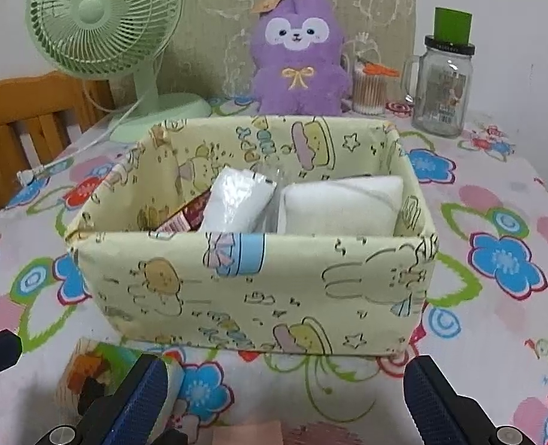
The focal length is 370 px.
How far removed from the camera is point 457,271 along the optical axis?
0.896ft

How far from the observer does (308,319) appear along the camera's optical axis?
0.193 metres

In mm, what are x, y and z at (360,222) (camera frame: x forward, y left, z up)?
(185, -44, 0)

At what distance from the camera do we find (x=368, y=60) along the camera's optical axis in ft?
1.859

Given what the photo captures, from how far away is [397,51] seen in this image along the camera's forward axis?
547 millimetres

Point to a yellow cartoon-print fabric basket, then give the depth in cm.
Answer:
(258,285), 17.6 cm

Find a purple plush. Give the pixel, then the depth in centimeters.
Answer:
(300, 57), 47.4 centimeters

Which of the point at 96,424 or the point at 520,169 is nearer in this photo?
the point at 96,424

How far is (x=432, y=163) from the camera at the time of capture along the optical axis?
1.370 ft

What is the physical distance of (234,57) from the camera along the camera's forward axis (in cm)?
59.8

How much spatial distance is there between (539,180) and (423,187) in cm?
18.8

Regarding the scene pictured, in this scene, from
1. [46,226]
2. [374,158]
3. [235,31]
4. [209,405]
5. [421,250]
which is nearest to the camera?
[421,250]

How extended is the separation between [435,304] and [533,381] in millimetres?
96

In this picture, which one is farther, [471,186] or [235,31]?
[235,31]

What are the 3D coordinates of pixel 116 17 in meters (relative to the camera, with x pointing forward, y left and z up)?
(0.365, 0.188, 0.251)

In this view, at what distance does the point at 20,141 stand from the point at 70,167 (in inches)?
17.39

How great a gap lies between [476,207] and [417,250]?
23.9 cm

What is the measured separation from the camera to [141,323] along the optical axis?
207 millimetres

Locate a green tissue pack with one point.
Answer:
(90, 374)

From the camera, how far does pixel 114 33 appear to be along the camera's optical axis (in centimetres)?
37.9
